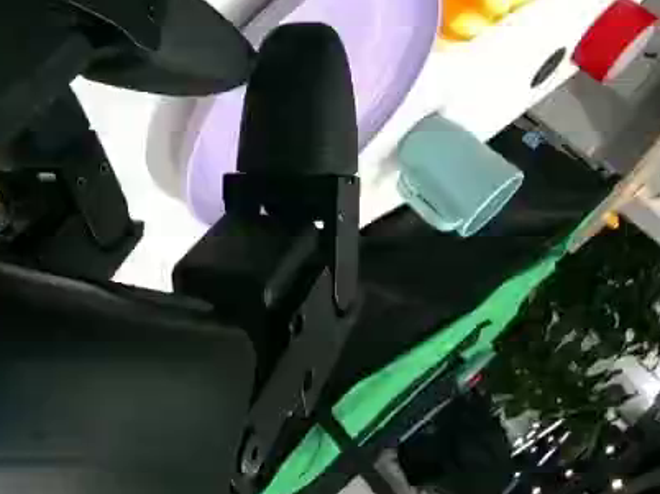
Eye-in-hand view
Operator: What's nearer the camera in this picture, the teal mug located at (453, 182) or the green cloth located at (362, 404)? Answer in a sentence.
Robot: Between the green cloth located at (362, 404) and the teal mug located at (453, 182), the nearer to the camera turns out to be the teal mug.
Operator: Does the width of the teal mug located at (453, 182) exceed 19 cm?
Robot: no
